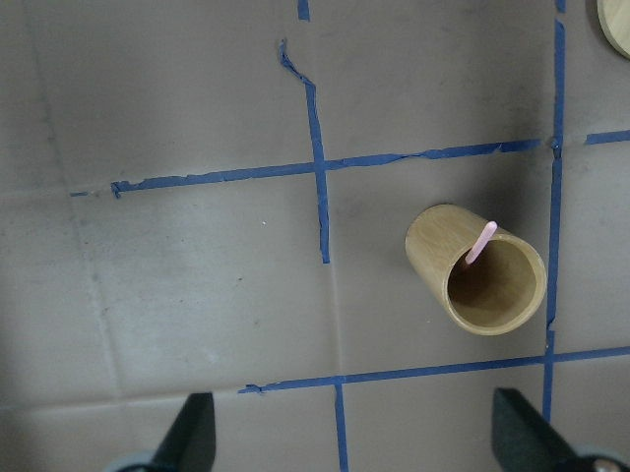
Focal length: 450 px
- depth from camera for the surface at [236, 377]
[inches] Leave out the unit.
= 20.1
- Identify the one closer to the camera: the surface at [508, 260] or the surface at [558, 256].
= surface at [508, 260]
- So is the surface at [555, 49] further from the camera than 40 inches, would you say? Return a boolean.
= false
- Which one is closer to the lens, the surface at [247, 83] or the surface at [235, 346], in this image?
= surface at [247, 83]
- Find the depth of the surface at [506, 141]. [inches] Leave out the unit.
= 17.7
- What's the 3D distance the surface at [247, 83] to the surface at [236, 377], in inches? Leave out the unit.
= 12.4
- Roughly how far is the surface at [558, 256] from the surface at [235, 346] in the actual scene, in inches? Leave out the unit.
= 14.2
